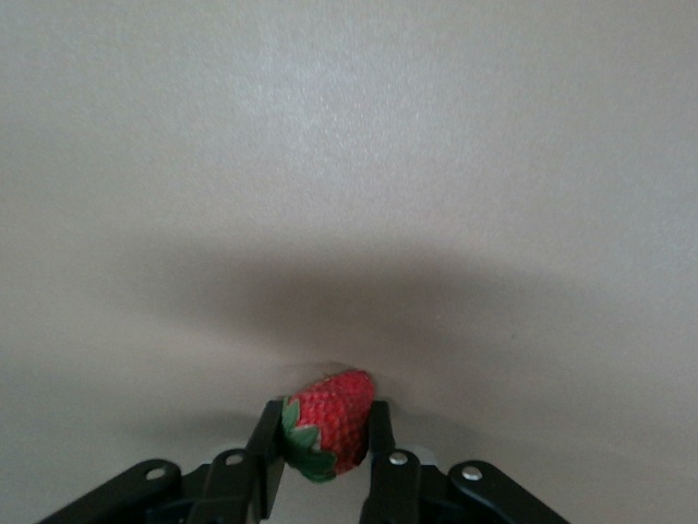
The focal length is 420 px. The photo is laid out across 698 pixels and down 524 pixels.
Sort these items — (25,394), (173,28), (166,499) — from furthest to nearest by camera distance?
(25,394) → (173,28) → (166,499)

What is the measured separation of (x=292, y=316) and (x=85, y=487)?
0.111 metres

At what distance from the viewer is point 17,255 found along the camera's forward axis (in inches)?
6.01

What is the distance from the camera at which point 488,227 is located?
0.150m

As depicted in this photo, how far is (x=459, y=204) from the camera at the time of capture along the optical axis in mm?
149

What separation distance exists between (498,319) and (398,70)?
95 mm

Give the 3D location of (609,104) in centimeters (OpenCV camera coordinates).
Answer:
(8.7, -5.5, 14.3)

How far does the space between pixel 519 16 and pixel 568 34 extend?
0.69 inches

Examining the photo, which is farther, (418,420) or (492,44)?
(418,420)

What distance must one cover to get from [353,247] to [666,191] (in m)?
0.112

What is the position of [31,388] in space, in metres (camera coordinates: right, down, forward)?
(-0.124, 0.047, 0.161)

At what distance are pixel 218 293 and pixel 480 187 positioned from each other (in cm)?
10.1

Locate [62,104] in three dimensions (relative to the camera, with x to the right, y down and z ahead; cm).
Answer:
(-10.0, -5.6, 14.4)

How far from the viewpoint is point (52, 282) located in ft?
0.506

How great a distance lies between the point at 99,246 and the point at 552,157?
0.537 feet

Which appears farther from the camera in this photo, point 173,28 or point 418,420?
point 418,420

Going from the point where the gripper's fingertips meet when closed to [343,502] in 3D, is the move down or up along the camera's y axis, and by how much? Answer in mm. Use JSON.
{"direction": "down", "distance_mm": 32}

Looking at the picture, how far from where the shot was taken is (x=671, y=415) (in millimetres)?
162

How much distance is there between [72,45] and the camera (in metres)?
0.141

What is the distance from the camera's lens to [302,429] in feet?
0.446

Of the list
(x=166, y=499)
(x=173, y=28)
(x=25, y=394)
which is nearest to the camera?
(x=166, y=499)

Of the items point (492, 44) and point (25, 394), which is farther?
point (25, 394)

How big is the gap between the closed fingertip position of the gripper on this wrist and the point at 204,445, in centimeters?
4.8

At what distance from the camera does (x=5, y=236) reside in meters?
0.152

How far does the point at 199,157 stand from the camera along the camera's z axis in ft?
0.481

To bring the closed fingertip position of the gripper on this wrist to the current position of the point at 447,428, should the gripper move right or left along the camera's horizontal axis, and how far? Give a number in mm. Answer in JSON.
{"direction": "right", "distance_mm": 47}

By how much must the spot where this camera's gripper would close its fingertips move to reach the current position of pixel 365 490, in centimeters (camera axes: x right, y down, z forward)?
(1.6, 2.7, 0.3)
